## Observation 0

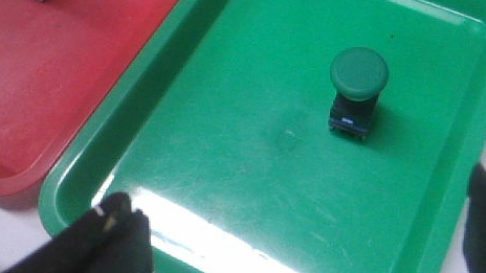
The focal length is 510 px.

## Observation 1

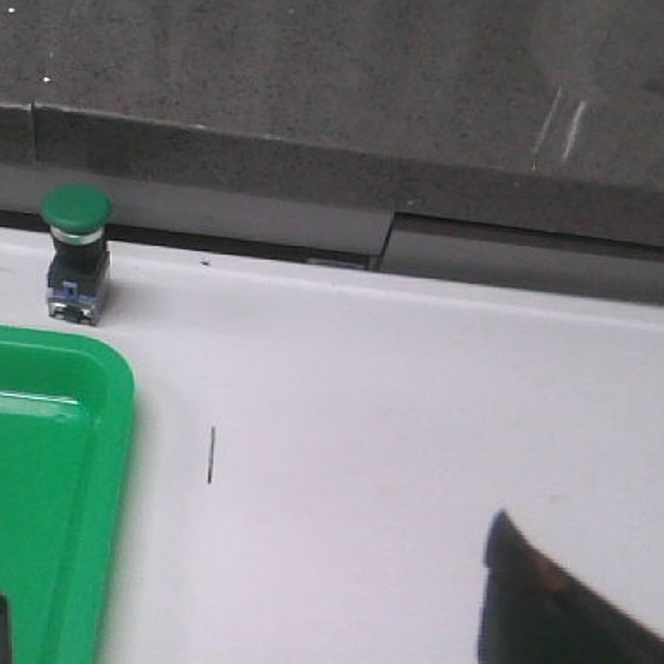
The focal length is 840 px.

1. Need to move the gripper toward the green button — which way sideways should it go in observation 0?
right
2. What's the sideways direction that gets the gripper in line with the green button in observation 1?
left
